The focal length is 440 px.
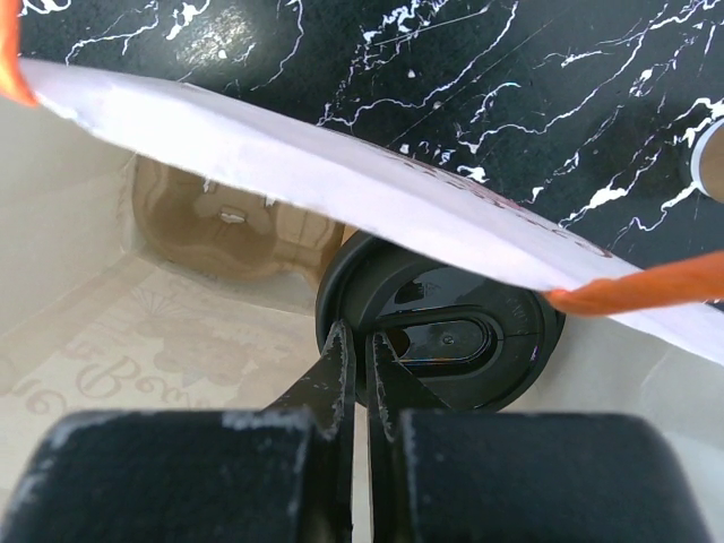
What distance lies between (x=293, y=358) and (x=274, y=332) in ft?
0.067

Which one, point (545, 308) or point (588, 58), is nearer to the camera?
point (545, 308)

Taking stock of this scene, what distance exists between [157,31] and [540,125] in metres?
0.265

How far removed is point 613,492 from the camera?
0.101ft

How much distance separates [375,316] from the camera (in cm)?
13.4

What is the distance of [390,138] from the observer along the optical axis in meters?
0.312

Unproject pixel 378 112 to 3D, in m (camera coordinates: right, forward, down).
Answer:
(0.008, 0.306, -0.113)

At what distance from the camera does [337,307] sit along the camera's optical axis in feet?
0.470

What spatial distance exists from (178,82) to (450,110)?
0.186 metres

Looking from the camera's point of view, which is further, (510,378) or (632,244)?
(632,244)

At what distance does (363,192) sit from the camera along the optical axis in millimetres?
76

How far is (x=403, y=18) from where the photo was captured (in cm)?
28.8

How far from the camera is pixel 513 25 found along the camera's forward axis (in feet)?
0.954

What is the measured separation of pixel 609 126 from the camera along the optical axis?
313mm

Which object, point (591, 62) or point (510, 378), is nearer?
point (510, 378)

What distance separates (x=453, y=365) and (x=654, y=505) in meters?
0.121

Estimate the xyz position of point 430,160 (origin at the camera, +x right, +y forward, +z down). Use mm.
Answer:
(46, 318, -83)
